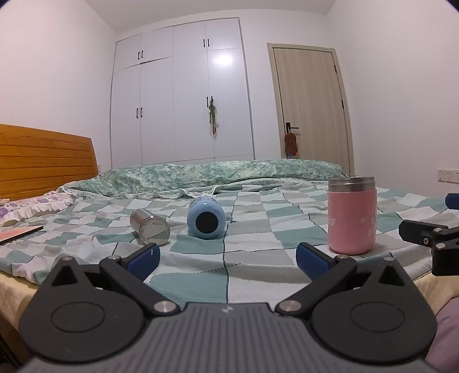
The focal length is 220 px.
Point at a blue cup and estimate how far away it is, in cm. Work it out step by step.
Location: (205, 217)
Opposite edges: (187, 217), (225, 217)
Size in the image = 225 - 187 = 38 px
Physical size ≈ 8.0 cm
Distance from the camera = focal length * physical size / size in the image = 220 * 8.0 / 38 = 46.3 cm
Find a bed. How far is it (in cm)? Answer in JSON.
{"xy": [258, 223], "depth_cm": 50.7}
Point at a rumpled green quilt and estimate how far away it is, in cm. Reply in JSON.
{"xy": [218, 175], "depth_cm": 118.5}
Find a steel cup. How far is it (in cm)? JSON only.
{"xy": [149, 227], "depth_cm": 40.6}
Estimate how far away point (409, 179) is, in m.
1.39
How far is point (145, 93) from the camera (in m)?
2.30
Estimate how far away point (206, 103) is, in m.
2.30
